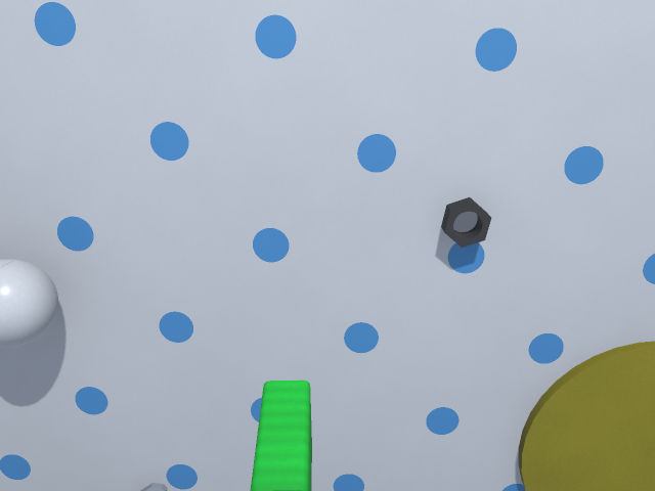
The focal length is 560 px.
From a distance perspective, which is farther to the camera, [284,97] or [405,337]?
[405,337]

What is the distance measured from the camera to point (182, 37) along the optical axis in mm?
163

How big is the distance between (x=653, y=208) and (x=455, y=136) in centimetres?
6.7

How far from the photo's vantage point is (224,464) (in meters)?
0.212

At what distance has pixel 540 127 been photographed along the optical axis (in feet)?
0.555

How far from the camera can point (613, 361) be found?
0.624 feet

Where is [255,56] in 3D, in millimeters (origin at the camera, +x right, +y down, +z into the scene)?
(-21, -55, 164)

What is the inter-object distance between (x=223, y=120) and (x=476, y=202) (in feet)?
0.269

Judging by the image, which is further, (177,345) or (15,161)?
(177,345)

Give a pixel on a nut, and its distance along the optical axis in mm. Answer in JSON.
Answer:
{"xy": [473, 233], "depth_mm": 176}

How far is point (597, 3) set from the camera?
0.158m

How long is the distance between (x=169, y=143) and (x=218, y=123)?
17 mm

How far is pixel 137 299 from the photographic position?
19.0 cm

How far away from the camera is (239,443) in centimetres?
20.9

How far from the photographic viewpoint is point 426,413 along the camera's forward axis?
203 mm

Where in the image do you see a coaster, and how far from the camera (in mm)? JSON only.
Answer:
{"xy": [595, 427], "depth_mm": 199}

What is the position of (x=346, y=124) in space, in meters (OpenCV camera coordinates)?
(0.006, -0.037, 0.170)

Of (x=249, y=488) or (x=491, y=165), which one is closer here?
(x=491, y=165)

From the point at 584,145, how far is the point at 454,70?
0.152 feet
